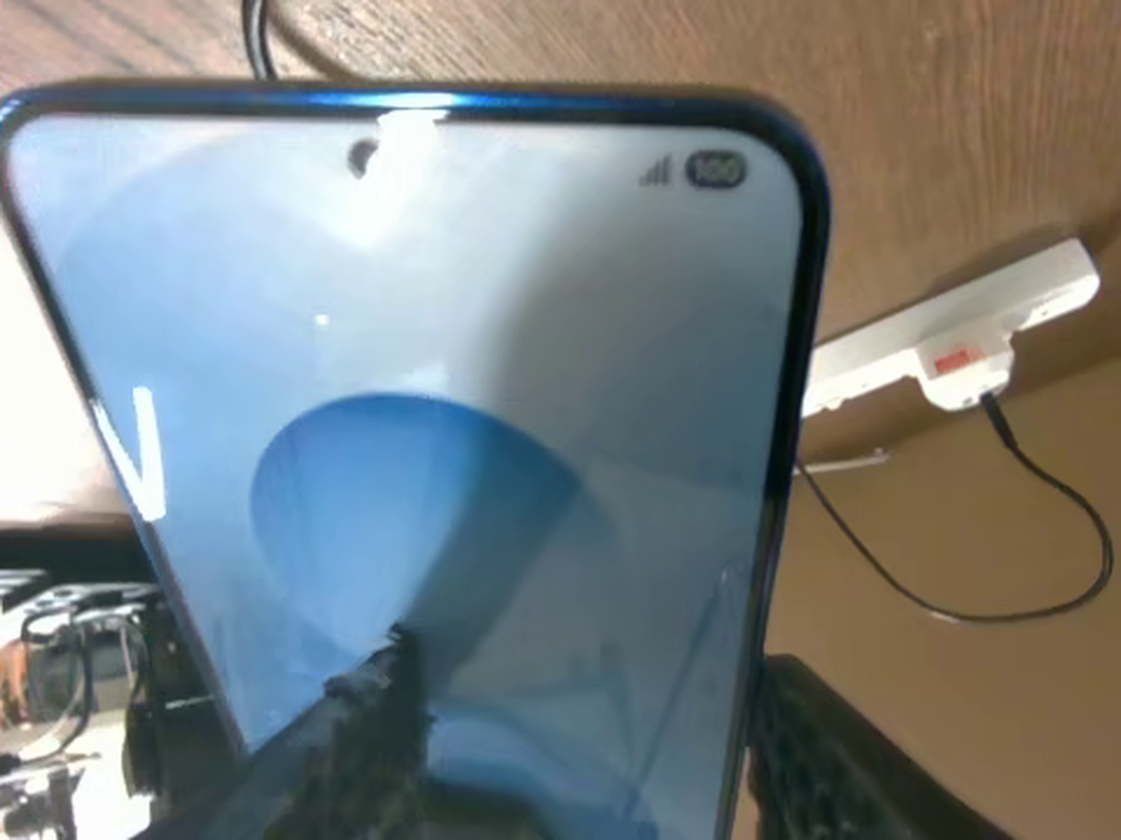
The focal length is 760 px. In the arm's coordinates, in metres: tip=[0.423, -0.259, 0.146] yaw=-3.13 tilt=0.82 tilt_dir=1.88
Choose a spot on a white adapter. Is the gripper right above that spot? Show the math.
White adapter: pixel (940, 341)
Spot straight below the gripper: (593, 689)
Error right in the picture ~ 0.239 m
Error up in the picture ~ -0.288 m (measured in the arm's xy plane; from this camera angle, the point appears above the landing spot)
Picture right, in the arm's axes = (cos(yaw), sin(yaw)) = (cos(-3.13), sin(-3.13)) = (-1.000, -0.012)
Picture up, in the arm's axes = (-sin(yaw), cos(yaw)) = (0.012, -1.000)
Move = error right * picture right + error up * picture up = 0.239 * (-1.000, -0.012) + (-0.288) * (0.012, -1.000) = (-0.242, 0.285) m
Goal = tip + move = (0.423, -0.259) + (-0.242, 0.285) = (0.181, 0.026) m
Length of the move = sqrt((-0.242)**2 + 0.285**2) = 0.374 m
Lined up (within 0.02 m)? 0.374 >= 0.02, so no
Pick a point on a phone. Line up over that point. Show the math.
Phone: pixel (430, 306)
Spot straight below the gripper: (593, 689)
Error right in the picture ~ -0.005 m
Error up in the picture ~ 0.042 m
Picture right, in the arm's axes = (cos(yaw), sin(yaw)) = (cos(-3.13), sin(-3.13)) = (-1.000, -0.012)
Picture up, in the arm's axes = (-sin(yaw), cos(yaw)) = (0.012, -1.000)
Move = error right * picture right + error up * picture up = -0.005 * (-1.000, -0.012) + 0.042 * (0.012, -1.000) = (0.006, -0.042) m
Goal = tip + move = (0.423, -0.259) + (0.006, -0.042) = (0.429, -0.301) m
Length of the move = sqrt(0.006**2 + (-0.042)**2) = 0.042 m
Lined up before the move (within 0.02 m)? 0.042 >= 0.02, so no
